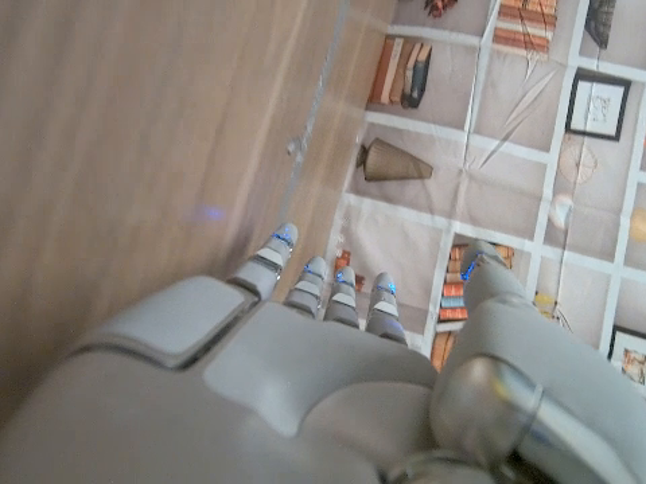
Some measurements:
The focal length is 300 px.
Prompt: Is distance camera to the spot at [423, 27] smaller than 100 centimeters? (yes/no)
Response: yes

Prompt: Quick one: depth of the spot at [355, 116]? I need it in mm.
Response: approximately 492 millimeters

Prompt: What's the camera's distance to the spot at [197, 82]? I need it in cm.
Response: approximately 13.3 centimeters

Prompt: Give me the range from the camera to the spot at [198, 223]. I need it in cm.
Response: approximately 15.8 centimeters

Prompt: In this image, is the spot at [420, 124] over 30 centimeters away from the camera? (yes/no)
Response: yes

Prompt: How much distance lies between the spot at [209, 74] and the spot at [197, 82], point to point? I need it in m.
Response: approximately 0.008 meters

